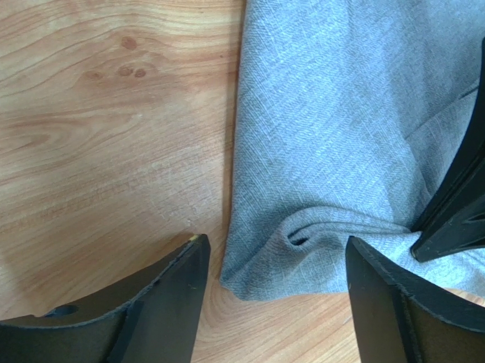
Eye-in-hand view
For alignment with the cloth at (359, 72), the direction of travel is right.
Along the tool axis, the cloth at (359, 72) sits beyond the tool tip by nine centimetres.
